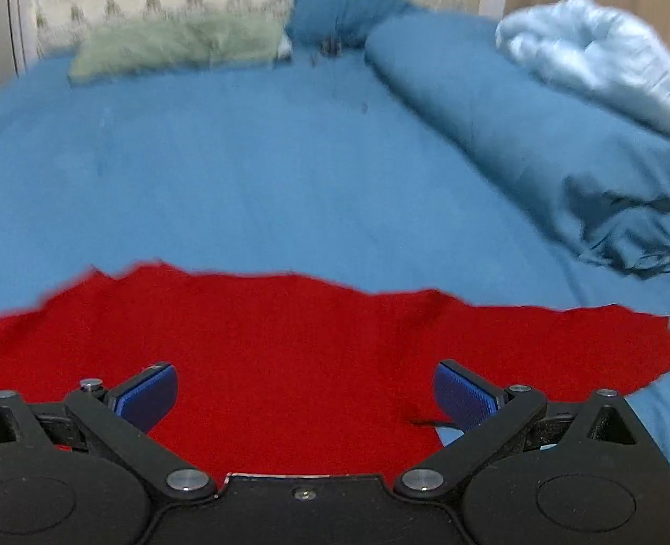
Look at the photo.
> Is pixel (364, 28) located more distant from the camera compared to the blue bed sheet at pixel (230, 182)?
Yep.
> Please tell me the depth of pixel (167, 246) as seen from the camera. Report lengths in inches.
16.0 in.
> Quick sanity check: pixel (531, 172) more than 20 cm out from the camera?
Yep.
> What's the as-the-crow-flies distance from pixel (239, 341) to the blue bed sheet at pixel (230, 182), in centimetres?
27.3 cm.
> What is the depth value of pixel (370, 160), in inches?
24.3 in.
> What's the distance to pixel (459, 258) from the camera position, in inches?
18.1 in.
